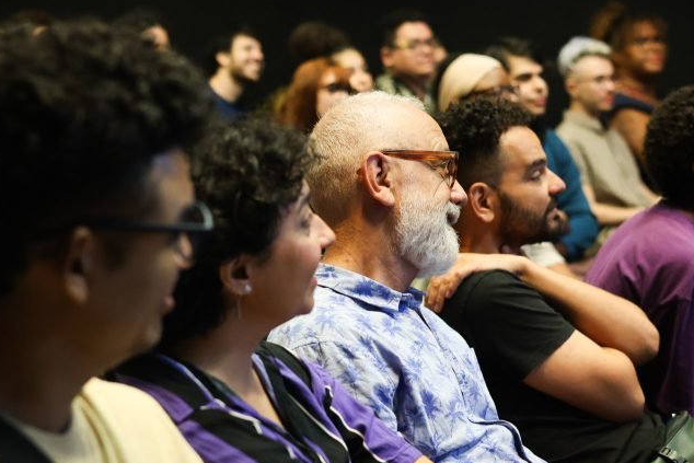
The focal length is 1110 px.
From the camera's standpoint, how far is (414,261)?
7.40 feet

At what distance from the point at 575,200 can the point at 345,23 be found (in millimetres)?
4491

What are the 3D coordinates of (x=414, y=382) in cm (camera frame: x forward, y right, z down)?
(204, 12, 28)

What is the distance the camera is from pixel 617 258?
3087 mm

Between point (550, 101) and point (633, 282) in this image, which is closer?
point (633, 282)

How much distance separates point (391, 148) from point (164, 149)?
3.97ft

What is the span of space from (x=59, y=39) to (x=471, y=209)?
182cm

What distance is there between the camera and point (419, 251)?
88.6 inches

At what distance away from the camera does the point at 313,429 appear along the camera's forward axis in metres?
1.70

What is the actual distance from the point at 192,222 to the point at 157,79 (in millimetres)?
153

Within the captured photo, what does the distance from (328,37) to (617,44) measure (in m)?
1.72

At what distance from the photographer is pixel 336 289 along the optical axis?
7.03ft

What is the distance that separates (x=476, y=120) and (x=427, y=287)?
46 centimetres

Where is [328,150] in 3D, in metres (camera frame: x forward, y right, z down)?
(2.34, -0.04, -0.17)

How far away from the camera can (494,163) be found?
284cm

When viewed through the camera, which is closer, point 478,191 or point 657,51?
point 478,191

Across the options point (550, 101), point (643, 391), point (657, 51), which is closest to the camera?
point (643, 391)

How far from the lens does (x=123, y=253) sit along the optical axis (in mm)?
1079

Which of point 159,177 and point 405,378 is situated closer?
point 159,177

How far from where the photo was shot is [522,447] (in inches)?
86.2

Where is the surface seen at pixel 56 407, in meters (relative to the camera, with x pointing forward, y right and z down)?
(1.09, -0.29, 0.18)

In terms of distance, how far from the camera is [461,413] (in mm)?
2102

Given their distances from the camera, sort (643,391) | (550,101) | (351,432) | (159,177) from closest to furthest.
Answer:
(159,177) → (351,432) → (643,391) → (550,101)
